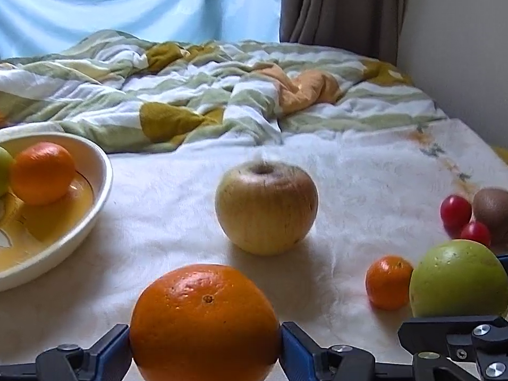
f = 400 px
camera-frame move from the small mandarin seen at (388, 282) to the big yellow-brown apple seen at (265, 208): 7.8 cm to the left, 4.6 cm up and 1.3 cm forward
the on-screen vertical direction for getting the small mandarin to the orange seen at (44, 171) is up
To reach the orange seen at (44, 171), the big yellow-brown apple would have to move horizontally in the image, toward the left.
